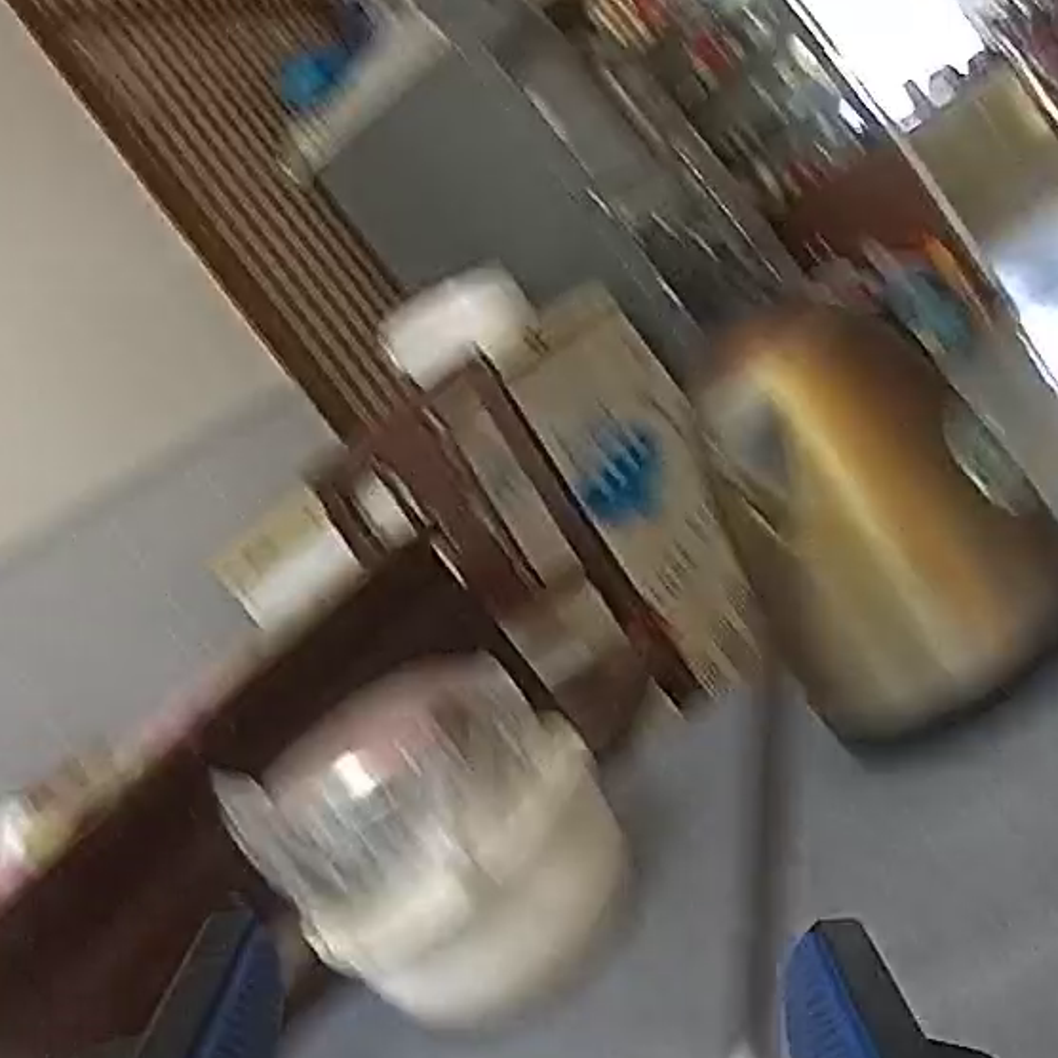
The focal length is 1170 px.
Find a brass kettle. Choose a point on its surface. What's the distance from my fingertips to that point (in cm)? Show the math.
Where the fingertips would meet: pixel (534, 951), depth ≈ 12.9 cm
Brass kettle: pixel (908, 571), depth ≈ 50.5 cm
Ahead = object depth − fingertip depth = 50.5 − 12.9 = 37.6 cm
Right of the fingertips ≈ 17.0 cm
Down from the fingertips ≈ -6.2 cm
Distance = √(ahead² + right² + down²) = √(37.6² + 17.0² + (-6.2)²) = 41.7 cm
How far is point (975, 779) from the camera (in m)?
0.462
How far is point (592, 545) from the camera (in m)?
1.734
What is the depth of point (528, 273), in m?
3.013
